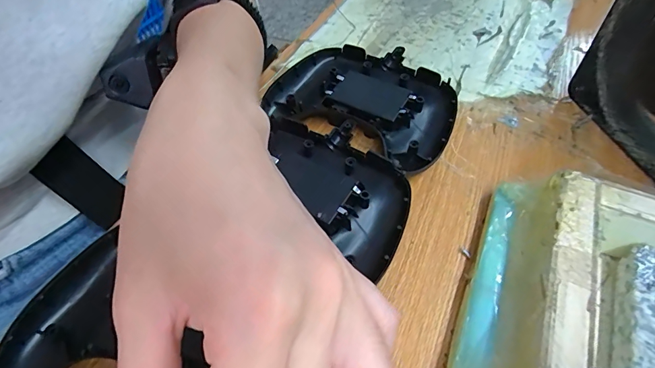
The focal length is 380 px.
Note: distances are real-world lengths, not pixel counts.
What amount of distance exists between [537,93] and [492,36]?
0.08 meters

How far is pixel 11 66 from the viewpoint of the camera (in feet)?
0.63

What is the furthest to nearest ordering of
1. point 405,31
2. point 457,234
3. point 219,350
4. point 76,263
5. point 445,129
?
point 405,31 > point 445,129 > point 457,234 > point 76,263 > point 219,350

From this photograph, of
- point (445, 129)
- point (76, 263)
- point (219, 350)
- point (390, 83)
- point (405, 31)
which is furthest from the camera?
point (405, 31)

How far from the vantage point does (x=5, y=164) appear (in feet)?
0.66

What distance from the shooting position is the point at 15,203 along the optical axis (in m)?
0.25

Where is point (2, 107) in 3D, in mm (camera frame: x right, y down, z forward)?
(-165, -39, 195)

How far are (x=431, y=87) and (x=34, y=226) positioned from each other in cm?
28.9

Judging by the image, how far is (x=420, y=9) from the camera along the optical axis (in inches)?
14.44

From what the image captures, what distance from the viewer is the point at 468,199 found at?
229 millimetres

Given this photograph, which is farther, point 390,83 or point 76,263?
point 390,83

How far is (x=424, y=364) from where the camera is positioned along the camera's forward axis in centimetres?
17.2

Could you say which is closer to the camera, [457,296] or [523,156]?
[457,296]

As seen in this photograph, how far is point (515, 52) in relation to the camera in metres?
0.32

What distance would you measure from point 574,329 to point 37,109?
27.1cm

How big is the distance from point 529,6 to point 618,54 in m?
0.14

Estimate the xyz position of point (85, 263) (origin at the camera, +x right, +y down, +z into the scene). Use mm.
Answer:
(-118, 39, 187)

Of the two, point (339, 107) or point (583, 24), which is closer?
point (339, 107)

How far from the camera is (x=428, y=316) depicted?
0.609ft

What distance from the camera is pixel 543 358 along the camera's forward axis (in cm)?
13.4

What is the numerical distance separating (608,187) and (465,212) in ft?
0.23

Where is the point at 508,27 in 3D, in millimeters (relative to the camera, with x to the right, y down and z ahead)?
(167, -145, 355)

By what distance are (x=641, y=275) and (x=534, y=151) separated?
0.340ft
